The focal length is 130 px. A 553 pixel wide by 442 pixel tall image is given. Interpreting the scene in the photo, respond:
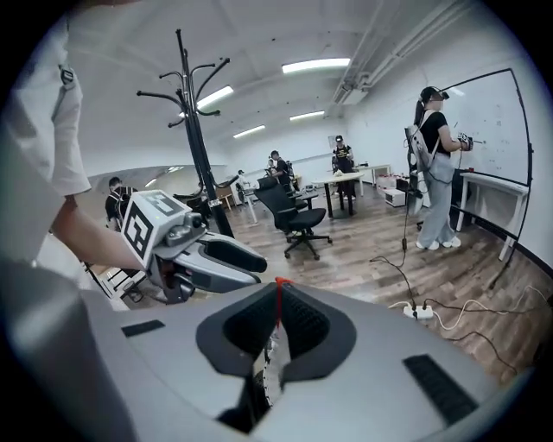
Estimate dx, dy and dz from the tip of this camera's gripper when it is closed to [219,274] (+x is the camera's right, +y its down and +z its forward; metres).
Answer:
(-0.061, 0.006, 0.025)

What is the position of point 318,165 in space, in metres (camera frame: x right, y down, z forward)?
(1.581, -2.356, 5.218)

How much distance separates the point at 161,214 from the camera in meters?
0.131

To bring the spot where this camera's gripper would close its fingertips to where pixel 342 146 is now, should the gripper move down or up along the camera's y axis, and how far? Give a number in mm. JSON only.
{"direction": "up", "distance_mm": 1774}

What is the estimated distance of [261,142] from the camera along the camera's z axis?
502.8cm

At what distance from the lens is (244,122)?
13.596 feet

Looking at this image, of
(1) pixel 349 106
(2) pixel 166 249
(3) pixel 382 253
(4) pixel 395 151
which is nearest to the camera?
(2) pixel 166 249

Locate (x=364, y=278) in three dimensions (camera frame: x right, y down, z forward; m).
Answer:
(0.756, 0.525, 1.025)

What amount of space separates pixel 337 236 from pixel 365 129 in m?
4.002

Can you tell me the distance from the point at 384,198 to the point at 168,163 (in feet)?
18.626

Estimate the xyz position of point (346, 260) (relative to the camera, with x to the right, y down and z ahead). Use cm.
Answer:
(71.1, 43.3, 132.4)

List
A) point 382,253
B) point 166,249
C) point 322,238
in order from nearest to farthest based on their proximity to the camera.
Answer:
point 166,249 < point 382,253 < point 322,238

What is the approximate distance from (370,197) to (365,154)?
1.979m

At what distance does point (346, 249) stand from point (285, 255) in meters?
0.758

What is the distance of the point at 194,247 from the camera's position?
157 mm

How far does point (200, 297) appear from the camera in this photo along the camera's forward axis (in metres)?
1.277

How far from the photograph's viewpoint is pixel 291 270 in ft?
4.657

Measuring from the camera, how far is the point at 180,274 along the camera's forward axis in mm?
132

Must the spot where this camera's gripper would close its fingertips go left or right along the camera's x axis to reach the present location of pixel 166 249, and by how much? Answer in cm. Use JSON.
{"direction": "left", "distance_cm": 12.9}

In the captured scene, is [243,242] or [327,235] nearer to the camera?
[327,235]

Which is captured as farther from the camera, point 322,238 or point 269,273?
point 322,238

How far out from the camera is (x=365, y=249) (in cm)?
136.6

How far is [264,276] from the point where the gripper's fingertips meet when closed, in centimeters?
145.3

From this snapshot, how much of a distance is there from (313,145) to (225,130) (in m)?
3.604

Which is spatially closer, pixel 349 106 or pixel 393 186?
pixel 393 186

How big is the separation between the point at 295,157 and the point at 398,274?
5.335 meters

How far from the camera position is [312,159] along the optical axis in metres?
5.147
